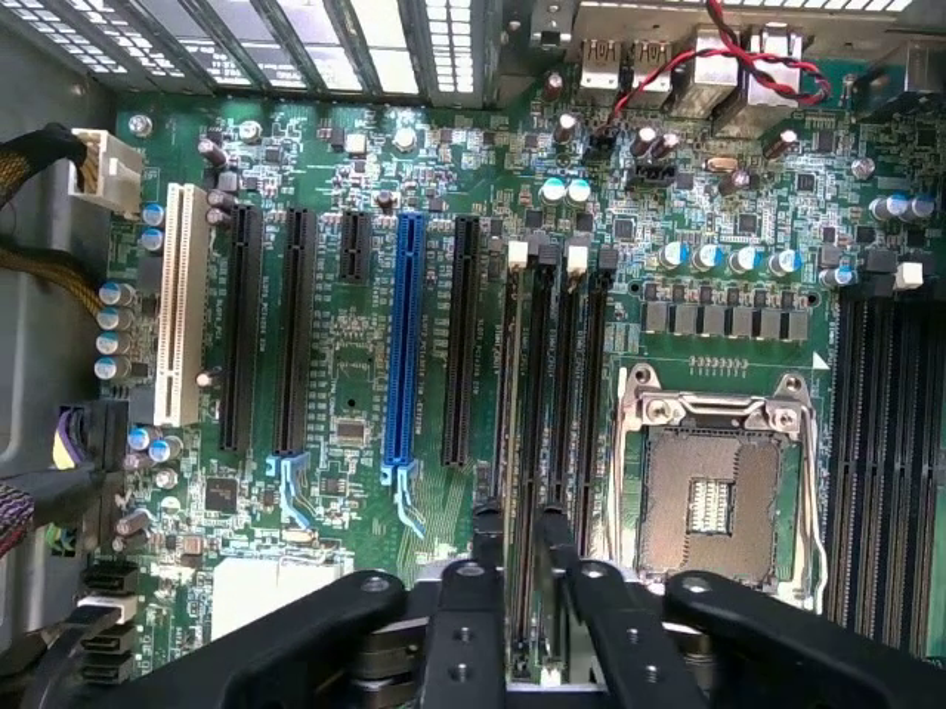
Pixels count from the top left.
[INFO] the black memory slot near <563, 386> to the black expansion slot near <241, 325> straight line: 11.9 cm.
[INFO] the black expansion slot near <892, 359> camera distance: 21.3 cm.
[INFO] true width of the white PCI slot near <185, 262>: 1.5 cm.
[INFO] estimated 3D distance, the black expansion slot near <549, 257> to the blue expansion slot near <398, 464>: 8.9 cm.
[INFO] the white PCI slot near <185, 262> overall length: 8.5 cm.
